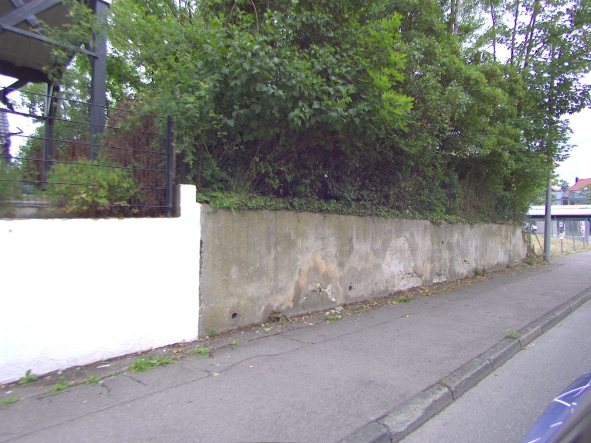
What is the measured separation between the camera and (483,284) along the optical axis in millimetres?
8746

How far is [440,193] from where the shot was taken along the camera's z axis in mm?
8962

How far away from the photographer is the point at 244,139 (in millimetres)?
5123

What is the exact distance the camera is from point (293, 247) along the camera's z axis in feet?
17.9

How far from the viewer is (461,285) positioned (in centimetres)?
850

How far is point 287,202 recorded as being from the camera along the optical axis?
5.44m

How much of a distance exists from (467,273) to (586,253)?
10.9 m

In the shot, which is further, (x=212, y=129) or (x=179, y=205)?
(x=212, y=129)

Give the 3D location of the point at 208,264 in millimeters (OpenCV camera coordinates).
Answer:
(-1060, 501, 4383)

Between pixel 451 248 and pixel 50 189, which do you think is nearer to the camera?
pixel 50 189

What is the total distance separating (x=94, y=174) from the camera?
373cm

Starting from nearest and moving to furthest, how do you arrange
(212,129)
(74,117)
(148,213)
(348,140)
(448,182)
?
1. (74,117)
2. (148,213)
3. (212,129)
4. (348,140)
5. (448,182)

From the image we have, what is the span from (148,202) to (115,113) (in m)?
1.04

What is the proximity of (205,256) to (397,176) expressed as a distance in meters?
4.66

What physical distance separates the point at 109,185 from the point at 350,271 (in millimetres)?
4064

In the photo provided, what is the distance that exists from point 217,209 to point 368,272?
336cm

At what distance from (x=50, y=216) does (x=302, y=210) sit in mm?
3333

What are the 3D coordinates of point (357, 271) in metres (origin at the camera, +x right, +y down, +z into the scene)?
(1.08, 0.85, 6.51)

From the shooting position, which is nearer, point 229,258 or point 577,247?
point 229,258

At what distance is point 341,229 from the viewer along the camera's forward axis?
6239 mm

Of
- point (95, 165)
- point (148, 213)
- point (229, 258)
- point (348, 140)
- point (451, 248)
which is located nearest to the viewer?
point (95, 165)

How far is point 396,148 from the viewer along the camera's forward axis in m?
7.27

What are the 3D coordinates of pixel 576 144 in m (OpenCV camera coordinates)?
(9.36, -2.50, 12.89)
